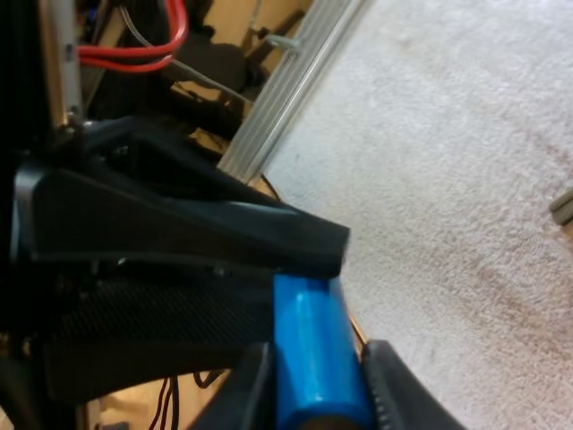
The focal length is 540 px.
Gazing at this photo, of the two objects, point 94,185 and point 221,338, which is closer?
point 94,185

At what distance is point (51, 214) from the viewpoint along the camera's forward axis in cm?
12.1

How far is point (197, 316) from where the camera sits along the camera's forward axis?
0.493 ft

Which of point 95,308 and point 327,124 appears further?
point 327,124

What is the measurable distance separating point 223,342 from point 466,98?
13.07 inches

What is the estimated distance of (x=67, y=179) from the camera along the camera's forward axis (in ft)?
0.390

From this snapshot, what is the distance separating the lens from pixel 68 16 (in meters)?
0.125

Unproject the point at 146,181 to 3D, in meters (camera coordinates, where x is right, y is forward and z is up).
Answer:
(-0.043, 0.159, 0.012)

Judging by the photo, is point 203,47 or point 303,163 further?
point 203,47

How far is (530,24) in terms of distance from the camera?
384 mm

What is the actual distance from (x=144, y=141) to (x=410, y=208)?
0.306 meters

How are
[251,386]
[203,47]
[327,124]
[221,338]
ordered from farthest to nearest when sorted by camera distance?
[203,47], [327,124], [221,338], [251,386]

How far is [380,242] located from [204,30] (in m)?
1.513

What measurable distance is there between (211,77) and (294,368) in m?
1.720

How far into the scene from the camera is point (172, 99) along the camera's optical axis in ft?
5.691

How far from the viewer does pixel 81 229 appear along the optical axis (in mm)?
123

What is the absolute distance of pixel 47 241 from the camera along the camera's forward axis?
0.124 m

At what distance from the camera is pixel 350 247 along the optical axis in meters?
0.473

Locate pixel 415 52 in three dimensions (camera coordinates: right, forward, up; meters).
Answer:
(0.106, 0.473, 0.148)

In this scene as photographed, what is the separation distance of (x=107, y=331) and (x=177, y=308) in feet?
0.062

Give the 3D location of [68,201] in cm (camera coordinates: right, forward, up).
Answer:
(-4.9, 12.1, 0.5)

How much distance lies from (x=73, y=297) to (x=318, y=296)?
7.4 centimetres

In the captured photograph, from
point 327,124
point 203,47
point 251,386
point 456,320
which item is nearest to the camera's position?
point 251,386
